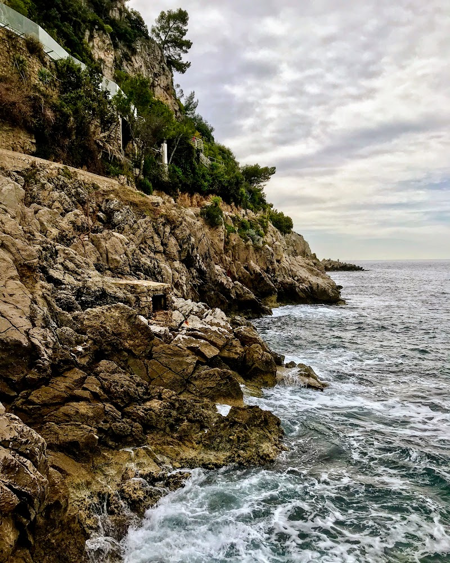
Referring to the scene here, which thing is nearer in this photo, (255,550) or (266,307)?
(255,550)

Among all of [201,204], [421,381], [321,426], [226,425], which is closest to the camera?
[226,425]

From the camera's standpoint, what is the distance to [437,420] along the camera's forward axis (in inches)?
547

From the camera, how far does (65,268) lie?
591 inches

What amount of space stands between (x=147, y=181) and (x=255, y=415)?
2872cm

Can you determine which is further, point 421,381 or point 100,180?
point 100,180

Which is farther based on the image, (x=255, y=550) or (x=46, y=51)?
(x=46, y=51)

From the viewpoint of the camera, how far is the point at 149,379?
12.8 meters

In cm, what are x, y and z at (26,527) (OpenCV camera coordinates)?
(-353, 437, 613)

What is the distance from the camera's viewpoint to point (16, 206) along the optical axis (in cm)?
1532

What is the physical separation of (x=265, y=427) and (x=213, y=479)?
274 centimetres

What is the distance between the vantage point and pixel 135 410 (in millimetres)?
10789

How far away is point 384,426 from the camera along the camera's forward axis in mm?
13508

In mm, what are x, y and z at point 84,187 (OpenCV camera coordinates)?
(-9421, -6325, 23141)

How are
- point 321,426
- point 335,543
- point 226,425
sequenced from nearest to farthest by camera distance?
point 335,543, point 226,425, point 321,426

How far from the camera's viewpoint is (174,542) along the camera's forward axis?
7711 millimetres

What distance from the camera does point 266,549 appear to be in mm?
7727

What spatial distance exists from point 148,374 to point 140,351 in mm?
1026

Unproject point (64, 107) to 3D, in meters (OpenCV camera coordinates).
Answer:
(-12.08, -13.09, 25.92)

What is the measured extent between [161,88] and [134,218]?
4666cm

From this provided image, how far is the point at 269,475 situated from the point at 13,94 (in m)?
27.2

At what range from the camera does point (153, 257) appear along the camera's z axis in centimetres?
2328

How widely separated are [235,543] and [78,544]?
3369mm
